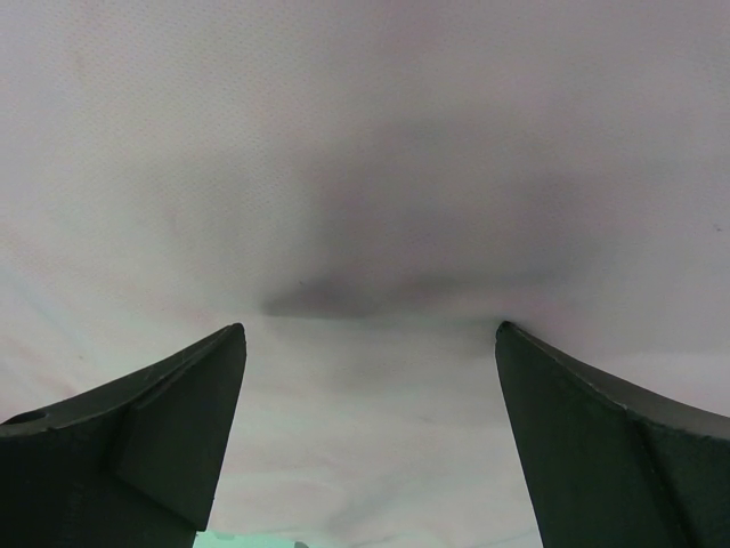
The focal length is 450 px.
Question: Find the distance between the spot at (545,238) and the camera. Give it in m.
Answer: 0.13 meters.

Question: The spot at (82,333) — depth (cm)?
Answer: 18 centimeters.

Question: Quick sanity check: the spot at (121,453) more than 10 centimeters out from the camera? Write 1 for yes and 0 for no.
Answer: 0

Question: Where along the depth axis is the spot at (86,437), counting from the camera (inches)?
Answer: 3 inches.

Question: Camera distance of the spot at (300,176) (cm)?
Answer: 13 centimeters.

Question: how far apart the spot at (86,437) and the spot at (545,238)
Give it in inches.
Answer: 5 inches.

